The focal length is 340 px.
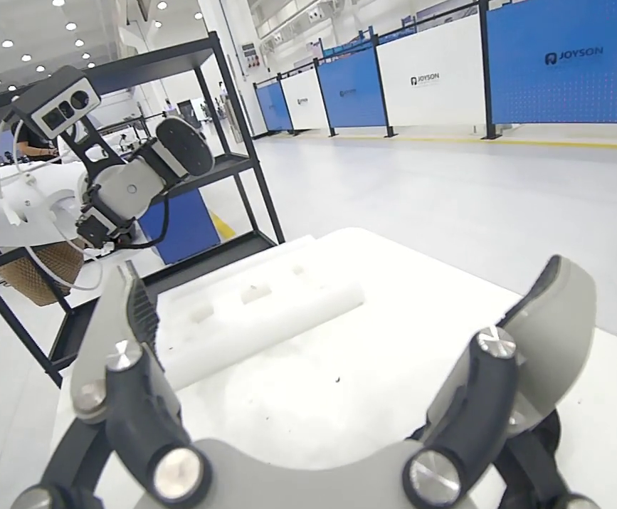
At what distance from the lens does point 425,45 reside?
3035mm

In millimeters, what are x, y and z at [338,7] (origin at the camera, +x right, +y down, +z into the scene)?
(460, -4080, 5368)

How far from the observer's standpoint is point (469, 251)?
1.605 m

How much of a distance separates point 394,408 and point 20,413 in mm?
1858

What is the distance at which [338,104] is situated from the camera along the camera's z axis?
409.1 cm

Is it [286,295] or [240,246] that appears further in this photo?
[240,246]

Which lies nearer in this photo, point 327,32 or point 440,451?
point 440,451

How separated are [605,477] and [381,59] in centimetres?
391.1

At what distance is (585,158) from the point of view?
2.104 m

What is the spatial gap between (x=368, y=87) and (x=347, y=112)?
0.440m

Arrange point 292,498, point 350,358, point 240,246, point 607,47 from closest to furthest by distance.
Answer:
point 292,498, point 350,358, point 240,246, point 607,47

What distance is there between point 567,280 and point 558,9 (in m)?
3.136

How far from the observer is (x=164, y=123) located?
0.303 meters

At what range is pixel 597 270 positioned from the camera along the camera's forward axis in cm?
125.2

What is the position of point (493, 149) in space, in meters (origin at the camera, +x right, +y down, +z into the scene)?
(1.529, -0.870, 2.725)

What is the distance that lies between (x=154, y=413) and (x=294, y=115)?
513.9 cm

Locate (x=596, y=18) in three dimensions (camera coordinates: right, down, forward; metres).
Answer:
(1.868, -1.537, 1.957)

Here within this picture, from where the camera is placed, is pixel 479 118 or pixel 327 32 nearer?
pixel 479 118

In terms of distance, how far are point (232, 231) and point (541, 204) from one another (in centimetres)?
193.8

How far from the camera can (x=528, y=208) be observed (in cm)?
177.6

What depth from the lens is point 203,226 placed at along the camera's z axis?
2092 mm

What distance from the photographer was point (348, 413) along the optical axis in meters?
0.355

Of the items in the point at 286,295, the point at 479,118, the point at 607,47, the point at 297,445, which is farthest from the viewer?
the point at 479,118
